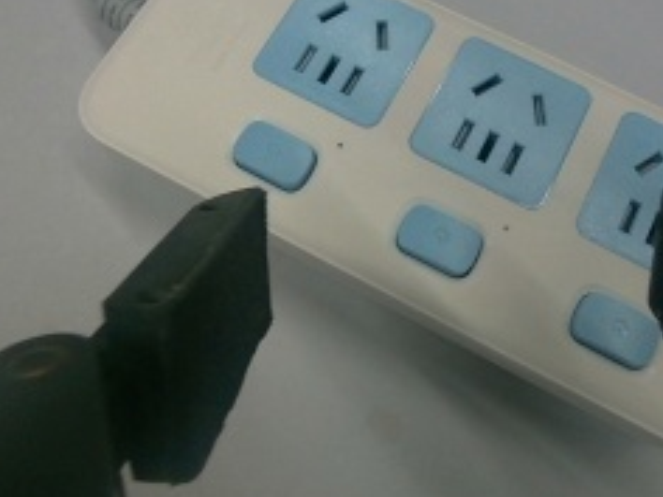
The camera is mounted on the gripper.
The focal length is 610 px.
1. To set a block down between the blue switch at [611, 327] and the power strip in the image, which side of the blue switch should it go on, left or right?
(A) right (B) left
(B) left
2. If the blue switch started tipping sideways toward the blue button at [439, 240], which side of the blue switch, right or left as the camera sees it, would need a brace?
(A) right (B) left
(B) left
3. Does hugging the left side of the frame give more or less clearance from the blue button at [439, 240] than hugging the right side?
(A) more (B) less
(A) more
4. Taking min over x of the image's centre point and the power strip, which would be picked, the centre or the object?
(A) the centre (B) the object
(A) the centre
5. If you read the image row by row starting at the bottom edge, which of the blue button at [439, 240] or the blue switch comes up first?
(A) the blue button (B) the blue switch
(B) the blue switch
